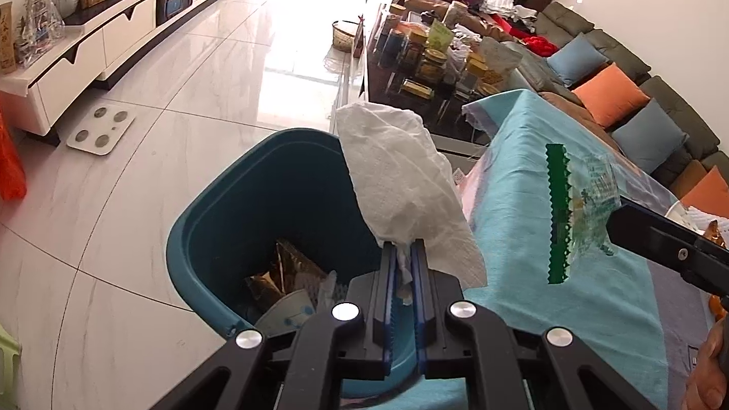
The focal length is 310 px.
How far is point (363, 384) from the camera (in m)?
0.156
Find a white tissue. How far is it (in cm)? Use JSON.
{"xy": [407, 196], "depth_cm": 14.5}
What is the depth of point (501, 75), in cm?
113.0
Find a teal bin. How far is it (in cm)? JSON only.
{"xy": [289, 188], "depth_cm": 30.9}
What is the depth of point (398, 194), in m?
0.146
